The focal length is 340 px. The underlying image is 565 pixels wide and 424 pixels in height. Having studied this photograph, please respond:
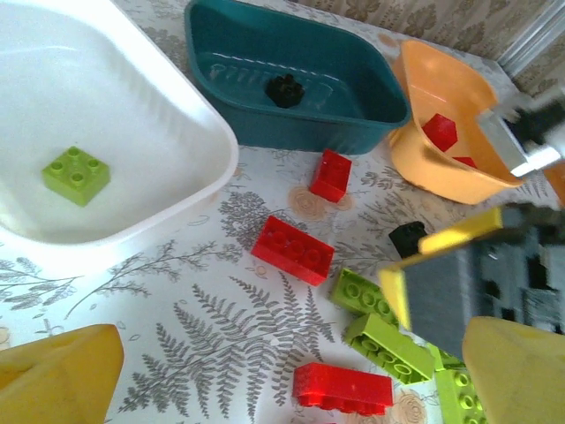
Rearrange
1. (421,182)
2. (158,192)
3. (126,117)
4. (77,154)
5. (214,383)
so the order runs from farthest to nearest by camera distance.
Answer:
1. (421,182)
2. (126,117)
3. (158,192)
4. (77,154)
5. (214,383)

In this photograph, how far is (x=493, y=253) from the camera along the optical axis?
15.2cm

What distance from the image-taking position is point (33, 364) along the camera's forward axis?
0.07 meters

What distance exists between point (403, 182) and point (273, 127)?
189mm

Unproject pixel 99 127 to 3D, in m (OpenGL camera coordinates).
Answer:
(-0.162, 0.074, -0.296)

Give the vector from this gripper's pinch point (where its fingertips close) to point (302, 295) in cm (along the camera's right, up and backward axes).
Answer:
(1.2, -3.5, -19.5)

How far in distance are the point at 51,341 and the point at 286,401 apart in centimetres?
19.8

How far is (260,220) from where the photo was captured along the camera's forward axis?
1.027 feet

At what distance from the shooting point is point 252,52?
0.41 metres

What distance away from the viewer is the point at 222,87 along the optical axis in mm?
382

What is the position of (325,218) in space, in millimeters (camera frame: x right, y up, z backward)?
(39, -6, -343)

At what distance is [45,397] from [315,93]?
431 millimetres

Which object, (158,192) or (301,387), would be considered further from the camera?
(158,192)

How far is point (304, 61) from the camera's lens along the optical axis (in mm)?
441

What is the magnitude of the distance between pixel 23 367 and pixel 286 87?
36.7cm

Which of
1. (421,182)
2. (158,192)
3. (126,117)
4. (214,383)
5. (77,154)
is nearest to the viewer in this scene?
(214,383)

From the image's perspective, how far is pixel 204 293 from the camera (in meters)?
0.26

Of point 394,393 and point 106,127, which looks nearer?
point 394,393

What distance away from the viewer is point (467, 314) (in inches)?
6.29

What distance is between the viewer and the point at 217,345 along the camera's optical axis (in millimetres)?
243

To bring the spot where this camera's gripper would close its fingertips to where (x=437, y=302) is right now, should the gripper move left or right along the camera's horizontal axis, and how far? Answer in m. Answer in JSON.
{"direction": "right", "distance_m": 0.073}

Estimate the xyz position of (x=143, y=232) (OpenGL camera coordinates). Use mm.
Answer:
(-83, -12, -201)

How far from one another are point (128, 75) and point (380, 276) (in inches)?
11.28

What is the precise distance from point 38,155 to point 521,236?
12.66 inches

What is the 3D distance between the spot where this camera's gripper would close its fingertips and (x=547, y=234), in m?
0.13

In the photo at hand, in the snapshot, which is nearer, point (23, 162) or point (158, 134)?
point (23, 162)

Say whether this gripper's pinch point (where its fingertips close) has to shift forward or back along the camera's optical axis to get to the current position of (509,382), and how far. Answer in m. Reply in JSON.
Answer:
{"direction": "back", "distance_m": 0.018}
